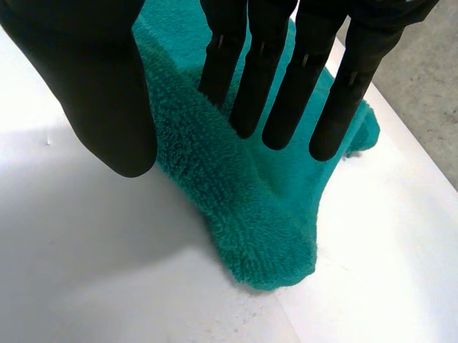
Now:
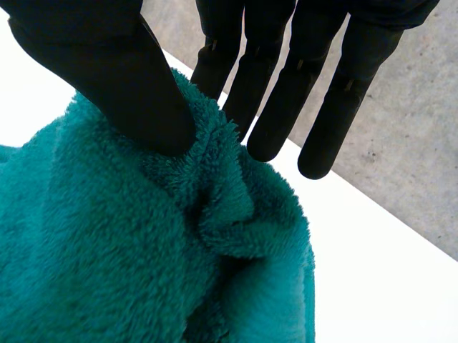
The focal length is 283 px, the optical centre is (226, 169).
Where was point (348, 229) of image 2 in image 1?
[406, 176]
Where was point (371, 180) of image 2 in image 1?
[442, 142]
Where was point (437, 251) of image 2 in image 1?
out of view
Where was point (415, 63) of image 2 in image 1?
out of view
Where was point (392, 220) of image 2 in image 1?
[450, 188]
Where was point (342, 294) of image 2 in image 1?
[388, 223]
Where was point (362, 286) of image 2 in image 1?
[407, 226]
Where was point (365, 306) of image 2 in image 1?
[406, 243]
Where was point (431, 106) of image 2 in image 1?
out of view
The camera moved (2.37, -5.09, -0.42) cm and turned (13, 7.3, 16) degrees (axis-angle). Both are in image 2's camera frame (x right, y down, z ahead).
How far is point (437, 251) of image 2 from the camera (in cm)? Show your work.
In image 1: out of view, so can't triangulate
Depth ≈ 51.0 cm
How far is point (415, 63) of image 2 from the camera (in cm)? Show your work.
In image 1: out of view, so can't triangulate
Depth ≈ 51.4 cm
